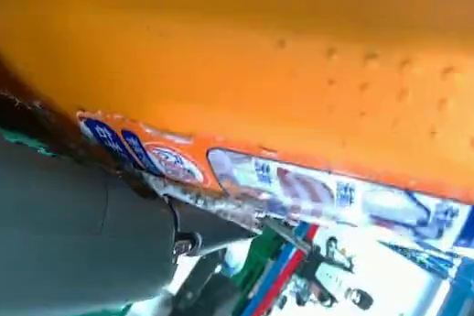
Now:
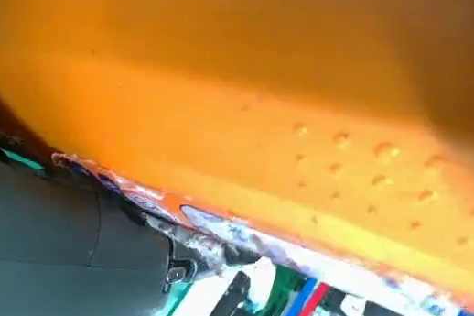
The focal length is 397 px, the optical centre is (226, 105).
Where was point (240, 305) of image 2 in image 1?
[217, 269]
